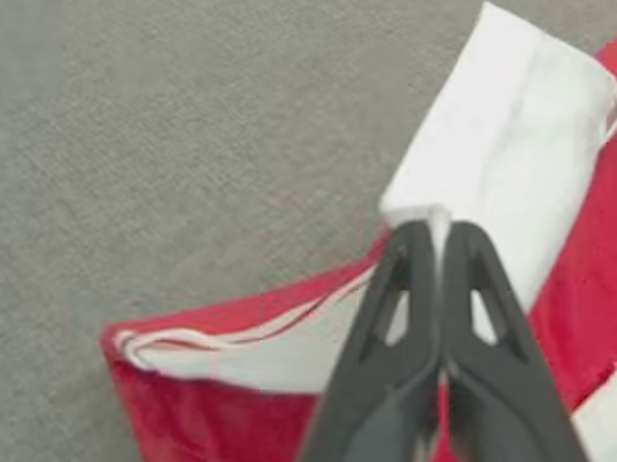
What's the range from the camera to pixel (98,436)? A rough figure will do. About 9 in.
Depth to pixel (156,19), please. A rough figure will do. It's about 13 in away.
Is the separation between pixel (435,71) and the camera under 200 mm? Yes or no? no
